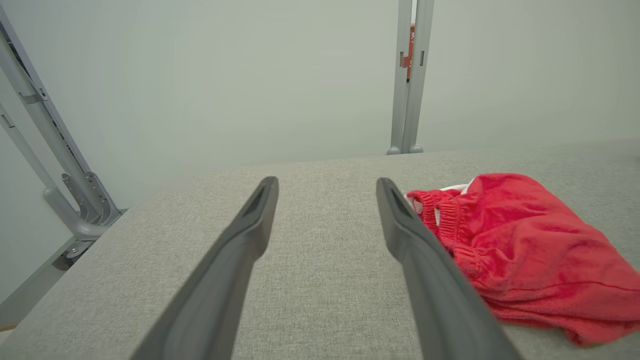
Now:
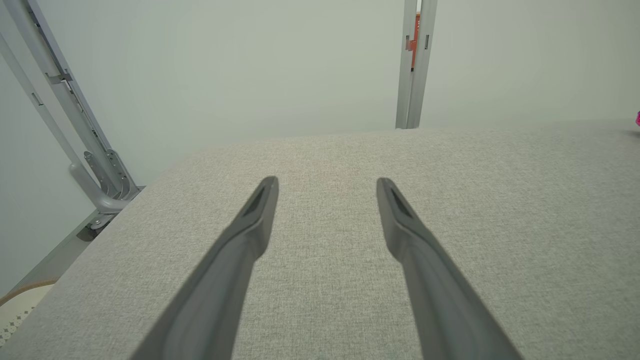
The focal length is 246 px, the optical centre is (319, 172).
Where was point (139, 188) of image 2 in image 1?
[121, 211]
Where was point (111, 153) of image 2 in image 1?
[90, 175]
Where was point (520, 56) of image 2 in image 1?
[520, 71]
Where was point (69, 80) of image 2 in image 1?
[44, 100]
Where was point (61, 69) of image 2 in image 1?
[35, 88]
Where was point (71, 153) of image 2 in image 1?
[45, 177]
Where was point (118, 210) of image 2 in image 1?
[97, 236]
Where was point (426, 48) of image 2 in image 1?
[421, 64]
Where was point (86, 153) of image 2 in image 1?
[64, 175]
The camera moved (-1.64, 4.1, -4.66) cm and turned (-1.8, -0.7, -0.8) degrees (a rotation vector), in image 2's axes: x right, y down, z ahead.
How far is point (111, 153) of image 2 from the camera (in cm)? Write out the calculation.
Same point in image 1: (90, 175)
Lens distortion: too large to triangulate
Depth ≈ 83.6 cm
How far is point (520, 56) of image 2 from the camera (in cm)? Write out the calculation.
Same point in image 1: (520, 71)
Lens distortion: too large to triangulate
Depth ≈ 65.3 cm
